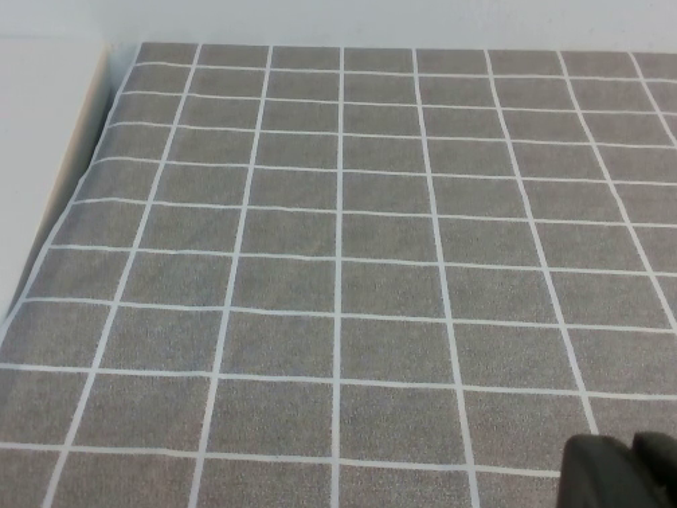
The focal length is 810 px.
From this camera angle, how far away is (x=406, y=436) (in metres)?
0.32

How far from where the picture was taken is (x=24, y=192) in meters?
0.45

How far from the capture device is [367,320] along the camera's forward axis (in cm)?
37.3

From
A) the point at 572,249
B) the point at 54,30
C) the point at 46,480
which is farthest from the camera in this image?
the point at 54,30

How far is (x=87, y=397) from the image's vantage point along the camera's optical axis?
0.33 m

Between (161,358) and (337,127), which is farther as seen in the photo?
(337,127)

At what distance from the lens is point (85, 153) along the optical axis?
50.7 centimetres

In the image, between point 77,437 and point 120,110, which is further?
point 120,110

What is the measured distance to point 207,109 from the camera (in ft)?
1.71

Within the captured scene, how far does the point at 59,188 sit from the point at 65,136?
0.05 meters

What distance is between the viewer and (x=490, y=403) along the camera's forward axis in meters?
0.33

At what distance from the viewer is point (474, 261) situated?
0.41 meters

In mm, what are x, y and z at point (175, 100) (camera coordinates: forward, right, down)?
(529, -106, -100)

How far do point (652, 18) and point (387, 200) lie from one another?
263 mm

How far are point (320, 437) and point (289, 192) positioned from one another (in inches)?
6.89

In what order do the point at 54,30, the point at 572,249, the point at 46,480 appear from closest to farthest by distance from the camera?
the point at 46,480, the point at 572,249, the point at 54,30

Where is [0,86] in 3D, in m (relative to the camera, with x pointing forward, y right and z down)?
(0.543, -0.225, -0.112)

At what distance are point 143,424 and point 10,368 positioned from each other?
6.7 centimetres

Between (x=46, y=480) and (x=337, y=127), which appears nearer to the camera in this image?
(x=46, y=480)

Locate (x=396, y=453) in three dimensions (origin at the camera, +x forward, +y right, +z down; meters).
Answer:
(0.310, 0.022, 0.077)

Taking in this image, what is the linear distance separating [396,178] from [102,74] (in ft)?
0.81

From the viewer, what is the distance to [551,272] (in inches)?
16.03

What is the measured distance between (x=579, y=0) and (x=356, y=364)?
349 millimetres
